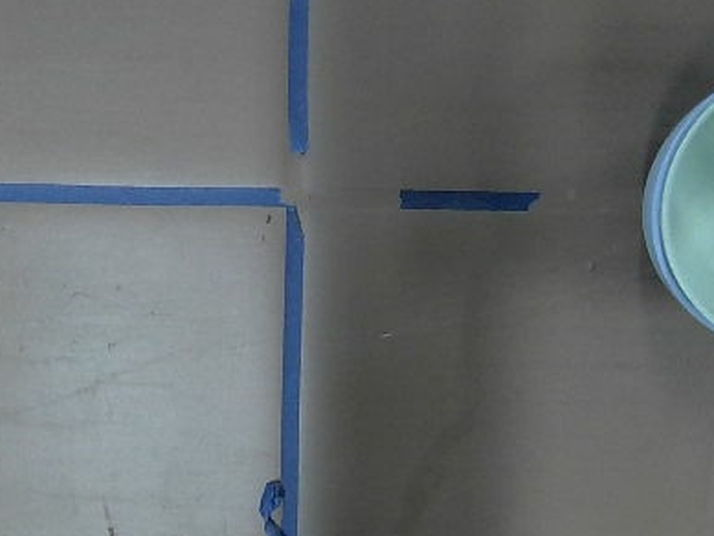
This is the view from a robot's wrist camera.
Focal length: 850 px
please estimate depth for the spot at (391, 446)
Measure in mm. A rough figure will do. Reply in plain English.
By my estimate, the spot at (391, 446) is 475 millimetres from the camera.
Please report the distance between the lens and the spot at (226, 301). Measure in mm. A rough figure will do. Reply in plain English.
The range from the camera to the spot at (226, 301) is 459 millimetres.
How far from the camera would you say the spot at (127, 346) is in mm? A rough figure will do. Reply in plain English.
The spot at (127, 346) has a depth from the camera of 459 millimetres.
